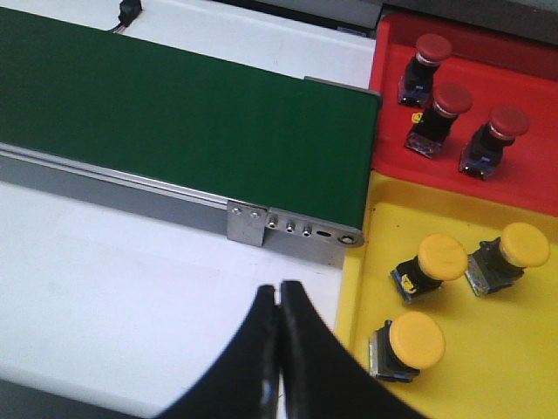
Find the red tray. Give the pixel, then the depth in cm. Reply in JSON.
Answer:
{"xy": [532, 179], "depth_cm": 46.6}

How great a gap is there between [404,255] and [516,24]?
1.019 feet

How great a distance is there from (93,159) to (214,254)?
0.130 meters

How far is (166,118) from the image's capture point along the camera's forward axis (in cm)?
37.7

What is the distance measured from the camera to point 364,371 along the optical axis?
0.242 feet

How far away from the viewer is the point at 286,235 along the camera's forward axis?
1.344ft

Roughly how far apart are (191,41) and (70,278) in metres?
0.318

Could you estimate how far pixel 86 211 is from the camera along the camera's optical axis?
0.401 meters

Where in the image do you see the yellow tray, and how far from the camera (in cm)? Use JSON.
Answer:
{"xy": [506, 376], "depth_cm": 35.7}

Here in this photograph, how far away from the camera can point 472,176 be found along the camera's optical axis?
45.8 cm

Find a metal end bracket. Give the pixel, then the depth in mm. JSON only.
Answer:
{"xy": [248, 223], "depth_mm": 364}

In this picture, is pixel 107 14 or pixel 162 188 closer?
pixel 162 188

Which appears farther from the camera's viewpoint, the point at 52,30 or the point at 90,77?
the point at 52,30

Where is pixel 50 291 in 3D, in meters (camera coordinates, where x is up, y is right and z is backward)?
(-0.077, -0.187, -0.359)

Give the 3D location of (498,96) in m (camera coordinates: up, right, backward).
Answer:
(0.126, 0.272, -0.530)

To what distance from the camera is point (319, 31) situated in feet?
1.852

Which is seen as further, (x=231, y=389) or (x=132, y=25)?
(x=132, y=25)

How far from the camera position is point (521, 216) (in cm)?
41.5

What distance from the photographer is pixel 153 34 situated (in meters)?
0.532

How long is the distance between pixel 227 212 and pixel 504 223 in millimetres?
272
